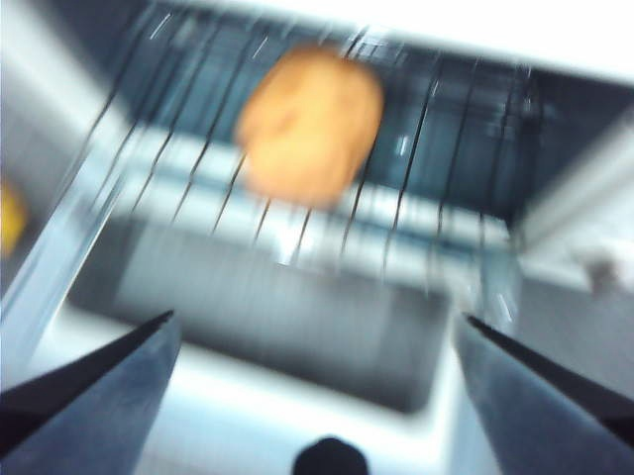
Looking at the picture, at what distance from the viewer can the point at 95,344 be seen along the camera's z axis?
0.295 meters

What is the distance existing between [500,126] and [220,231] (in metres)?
0.202

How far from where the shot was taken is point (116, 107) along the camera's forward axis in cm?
26.2

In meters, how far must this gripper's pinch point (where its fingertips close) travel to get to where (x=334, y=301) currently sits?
0.171

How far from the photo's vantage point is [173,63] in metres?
0.299

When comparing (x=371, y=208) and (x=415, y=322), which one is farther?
(x=415, y=322)

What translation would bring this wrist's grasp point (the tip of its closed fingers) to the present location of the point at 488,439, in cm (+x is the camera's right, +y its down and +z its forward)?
(4.0, 2.4, -2.5)

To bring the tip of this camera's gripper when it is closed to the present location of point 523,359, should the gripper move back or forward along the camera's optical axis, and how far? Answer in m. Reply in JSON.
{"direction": "back", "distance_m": 0.033}

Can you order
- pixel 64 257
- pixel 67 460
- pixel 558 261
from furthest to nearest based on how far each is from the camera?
pixel 64 257 → pixel 558 261 → pixel 67 460

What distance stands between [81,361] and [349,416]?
21.7cm

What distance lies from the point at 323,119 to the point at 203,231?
0.157 metres

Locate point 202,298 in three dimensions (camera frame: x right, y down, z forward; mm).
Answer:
(-83, 43, 305)

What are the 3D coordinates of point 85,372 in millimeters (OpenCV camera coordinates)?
(-48, 27, 90)

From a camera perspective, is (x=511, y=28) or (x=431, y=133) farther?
(x=431, y=133)

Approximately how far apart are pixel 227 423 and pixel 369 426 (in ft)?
0.292

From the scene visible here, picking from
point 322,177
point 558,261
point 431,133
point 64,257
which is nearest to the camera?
point 322,177

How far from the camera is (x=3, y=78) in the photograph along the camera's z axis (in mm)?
227

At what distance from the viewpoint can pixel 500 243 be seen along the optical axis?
270 millimetres

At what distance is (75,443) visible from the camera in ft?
0.254

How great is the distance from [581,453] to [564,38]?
103mm

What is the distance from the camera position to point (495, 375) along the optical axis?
10.5 cm

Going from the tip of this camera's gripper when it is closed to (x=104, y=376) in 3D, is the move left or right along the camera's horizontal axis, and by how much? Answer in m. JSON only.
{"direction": "left", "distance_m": 0.043}

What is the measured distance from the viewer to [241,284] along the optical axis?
0.307 meters

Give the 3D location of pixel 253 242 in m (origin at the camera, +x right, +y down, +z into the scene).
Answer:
(-0.051, 0.005, 0.317)

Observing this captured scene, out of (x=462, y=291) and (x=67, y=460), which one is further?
(x=462, y=291)

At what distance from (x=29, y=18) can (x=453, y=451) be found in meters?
0.316

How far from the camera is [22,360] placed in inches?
11.49
